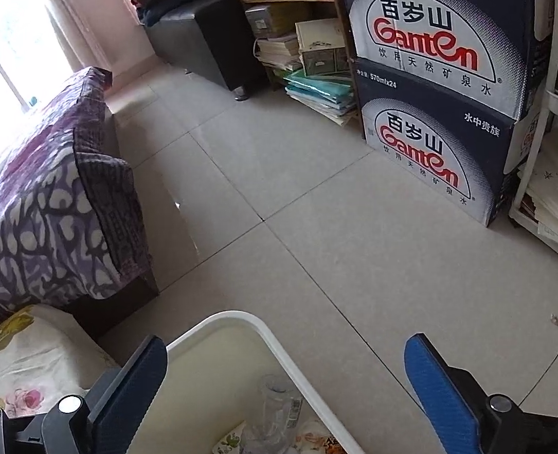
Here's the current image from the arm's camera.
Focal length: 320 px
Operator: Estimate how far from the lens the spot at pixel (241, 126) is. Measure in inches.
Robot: About 39.2 in.
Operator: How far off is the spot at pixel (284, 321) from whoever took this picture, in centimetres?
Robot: 53.4 cm from the camera.
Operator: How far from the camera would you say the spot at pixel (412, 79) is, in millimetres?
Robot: The camera is 481 mm from the spot at pixel (412, 79).
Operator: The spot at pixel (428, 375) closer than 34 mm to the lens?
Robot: No
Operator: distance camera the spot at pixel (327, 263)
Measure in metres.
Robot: Somewhere near 0.585 m.
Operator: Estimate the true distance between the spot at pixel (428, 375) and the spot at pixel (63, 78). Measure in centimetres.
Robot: roughly 269.3 cm
